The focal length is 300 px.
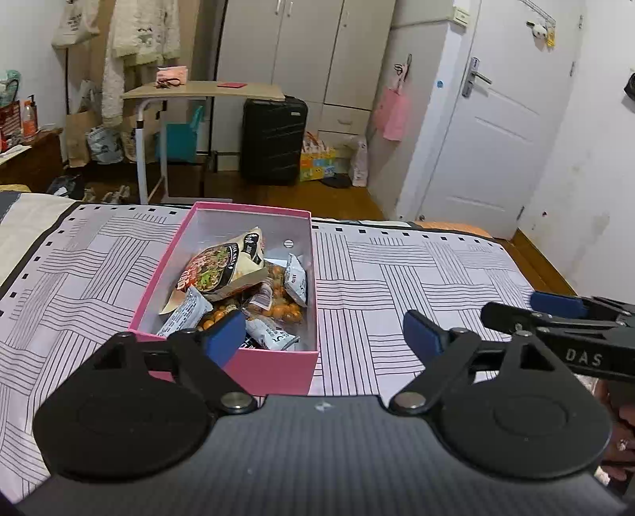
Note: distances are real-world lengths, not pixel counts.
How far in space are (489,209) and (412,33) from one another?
1150 millimetres

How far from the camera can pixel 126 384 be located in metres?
0.057

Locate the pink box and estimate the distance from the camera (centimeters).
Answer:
[274,371], 29.0 centimeters

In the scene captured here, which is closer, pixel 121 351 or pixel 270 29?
pixel 121 351

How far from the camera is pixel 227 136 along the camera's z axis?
1637 millimetres

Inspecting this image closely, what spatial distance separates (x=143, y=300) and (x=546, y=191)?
6.768ft

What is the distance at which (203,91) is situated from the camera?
0.848 metres

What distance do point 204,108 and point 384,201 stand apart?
1.163 meters

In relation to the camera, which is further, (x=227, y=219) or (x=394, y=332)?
(x=227, y=219)

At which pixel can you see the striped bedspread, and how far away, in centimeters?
[417, 270], 57.5 centimeters

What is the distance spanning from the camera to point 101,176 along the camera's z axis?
53.76 inches

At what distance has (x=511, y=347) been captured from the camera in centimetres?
7.7

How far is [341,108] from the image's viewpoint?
5.770ft

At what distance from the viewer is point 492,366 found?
83 millimetres

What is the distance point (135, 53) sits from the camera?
3.062ft

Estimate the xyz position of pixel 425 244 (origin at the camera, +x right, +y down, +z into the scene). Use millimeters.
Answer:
(247, 0, 665)

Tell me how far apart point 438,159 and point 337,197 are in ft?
2.115

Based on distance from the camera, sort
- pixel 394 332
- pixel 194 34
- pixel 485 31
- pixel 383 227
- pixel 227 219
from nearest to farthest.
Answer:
pixel 394 332, pixel 227 219, pixel 383 227, pixel 485 31, pixel 194 34

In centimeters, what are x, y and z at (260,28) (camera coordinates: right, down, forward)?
(-33.2, -120.4, 130.9)
